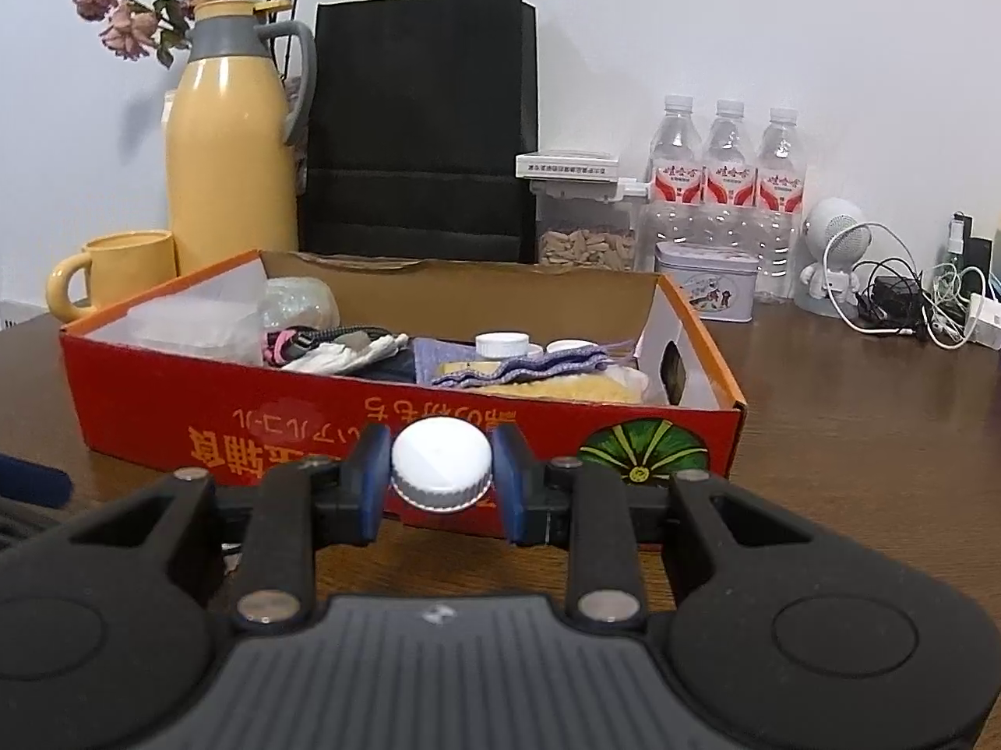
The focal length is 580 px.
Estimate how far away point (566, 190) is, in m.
0.536
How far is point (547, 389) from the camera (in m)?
0.245
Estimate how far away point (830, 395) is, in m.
0.355
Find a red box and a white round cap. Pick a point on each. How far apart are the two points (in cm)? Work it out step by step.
Red box: at (160, 410), depth ≈ 25.0 cm
White round cap: at (494, 343), depth ≈ 31.3 cm
Offset across the image ≈ 16.5 cm
Depth offset = 31.3 - 25.0 = 6.3 cm
Straight-line distance = √(offset across the image² + depth offset²) = √(16.5² + 6.3²) = 17.7 cm
